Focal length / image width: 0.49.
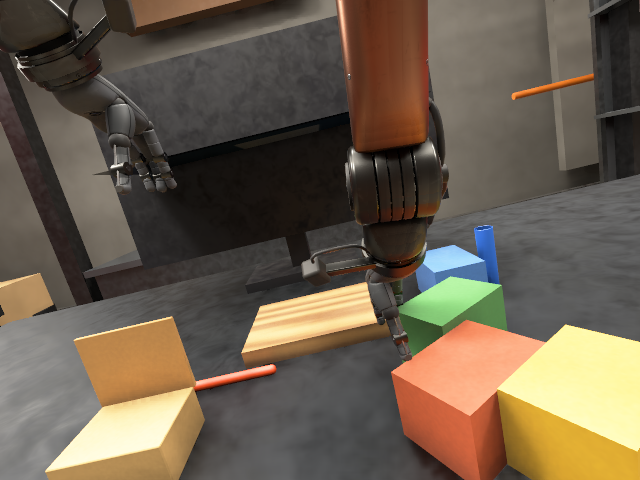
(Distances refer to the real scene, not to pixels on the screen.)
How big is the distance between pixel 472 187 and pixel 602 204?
3733 mm

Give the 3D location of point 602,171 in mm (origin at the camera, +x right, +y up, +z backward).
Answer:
(2377, 576, -2751)

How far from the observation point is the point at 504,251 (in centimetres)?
81.0

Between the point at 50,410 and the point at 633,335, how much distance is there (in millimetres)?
914

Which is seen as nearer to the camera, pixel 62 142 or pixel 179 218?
pixel 179 218

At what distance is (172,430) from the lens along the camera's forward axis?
1.235 ft

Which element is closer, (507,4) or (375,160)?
(375,160)

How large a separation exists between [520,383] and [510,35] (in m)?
5.162

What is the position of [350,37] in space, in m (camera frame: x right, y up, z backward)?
(0.019, 0.127, -0.205)

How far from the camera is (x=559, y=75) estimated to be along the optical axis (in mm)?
3965

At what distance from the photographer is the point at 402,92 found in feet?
0.700

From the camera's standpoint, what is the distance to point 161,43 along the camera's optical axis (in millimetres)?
4051

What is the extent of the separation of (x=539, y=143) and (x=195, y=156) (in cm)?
491.1

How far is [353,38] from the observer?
204 millimetres

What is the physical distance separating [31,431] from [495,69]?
16.975ft

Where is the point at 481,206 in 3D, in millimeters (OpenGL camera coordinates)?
(2234, 463, -4524)

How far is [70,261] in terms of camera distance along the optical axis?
8.448 ft

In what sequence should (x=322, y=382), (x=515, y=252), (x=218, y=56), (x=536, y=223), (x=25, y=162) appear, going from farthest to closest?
(x=25, y=162) → (x=536, y=223) → (x=218, y=56) → (x=515, y=252) → (x=322, y=382)

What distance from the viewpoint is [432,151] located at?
9.63 inches

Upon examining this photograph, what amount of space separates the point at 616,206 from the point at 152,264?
138.2cm

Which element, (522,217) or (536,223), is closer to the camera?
(536,223)

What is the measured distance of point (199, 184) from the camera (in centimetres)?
95.5

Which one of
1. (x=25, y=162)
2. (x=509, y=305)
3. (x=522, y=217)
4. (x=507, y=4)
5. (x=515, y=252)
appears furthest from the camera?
(x=507, y=4)
